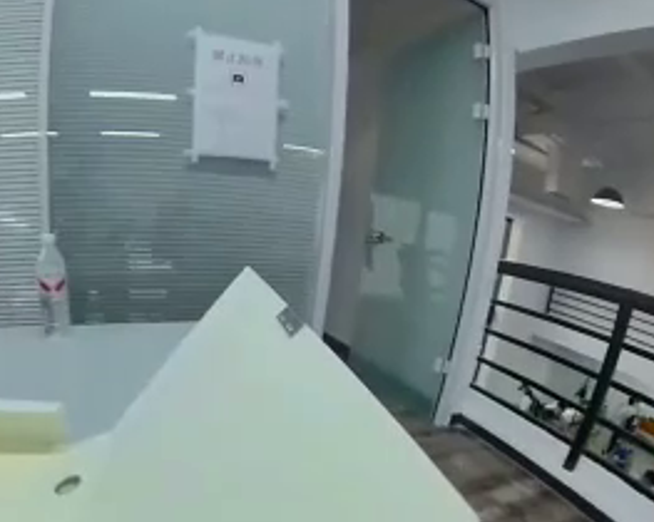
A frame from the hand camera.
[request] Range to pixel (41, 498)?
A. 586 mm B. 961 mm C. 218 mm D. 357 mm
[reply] C. 218 mm
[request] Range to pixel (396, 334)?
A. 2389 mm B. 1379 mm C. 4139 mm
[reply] A. 2389 mm
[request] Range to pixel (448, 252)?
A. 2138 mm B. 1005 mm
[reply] A. 2138 mm
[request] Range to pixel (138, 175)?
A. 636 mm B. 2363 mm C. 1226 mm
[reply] C. 1226 mm
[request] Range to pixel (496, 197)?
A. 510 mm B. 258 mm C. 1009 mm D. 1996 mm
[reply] D. 1996 mm
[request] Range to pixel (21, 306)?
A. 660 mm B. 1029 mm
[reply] B. 1029 mm
